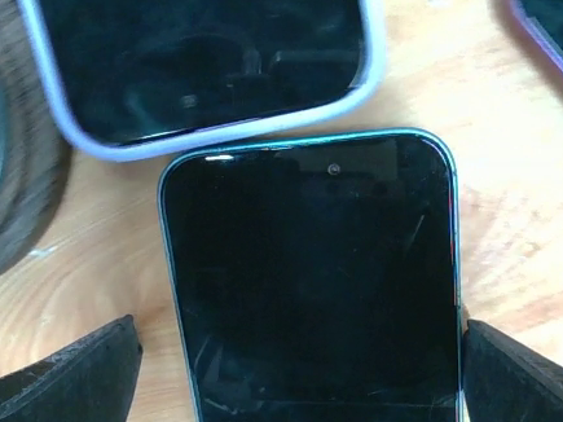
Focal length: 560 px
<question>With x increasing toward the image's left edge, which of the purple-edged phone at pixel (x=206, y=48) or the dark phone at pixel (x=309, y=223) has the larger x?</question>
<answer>the purple-edged phone</answer>
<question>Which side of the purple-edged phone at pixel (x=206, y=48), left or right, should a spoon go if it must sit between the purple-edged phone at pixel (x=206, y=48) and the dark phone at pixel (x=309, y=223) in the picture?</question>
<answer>right</answer>
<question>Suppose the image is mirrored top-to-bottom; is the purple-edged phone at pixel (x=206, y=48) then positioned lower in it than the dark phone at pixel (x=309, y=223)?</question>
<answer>yes</answer>
